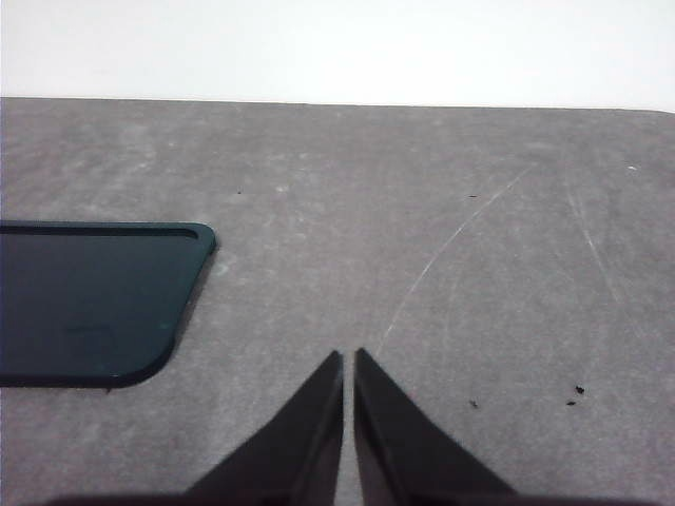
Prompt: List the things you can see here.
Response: A dark tray, a scratched grey surface, some small dark specks, a white background and the dark gripper fingers.

Prompt: what is distance of the spot at pixel (455, 181) to the camera
Response: Measured from the camera, the spot at pixel (455, 181) is 48.3 centimeters away.

Prompt: How far back from the lens is the black tray at pixel (90, 300)?
Response: Seen from the camera, the black tray at pixel (90, 300) lies at a depth of 31.1 centimeters.

Prompt: Figure out the depth difference between the spot at pixel (224, 359) and the closer spot at pixel (478, 469)
Response: Along the depth axis, the spot at pixel (224, 359) lies beyond the spot at pixel (478, 469) by 20.4 centimeters.

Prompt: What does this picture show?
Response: A dark, shallow tray sits at the left on a worn grey surface with scratches and a few dark specks, with a plain white background behind and the dark gripper fingers at the bottom.

Prompt: The spot at pixel (15, 250) and the spot at pixel (262, 315): which of them is farther from the lens?
Response: Between the spot at pixel (15, 250) and the spot at pixel (262, 315), the greater distance from the camera belongs to the spot at pixel (15, 250).

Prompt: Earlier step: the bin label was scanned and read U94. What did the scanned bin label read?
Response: The bin label read U94.

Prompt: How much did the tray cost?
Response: I can't tell the tray's price from a photo.

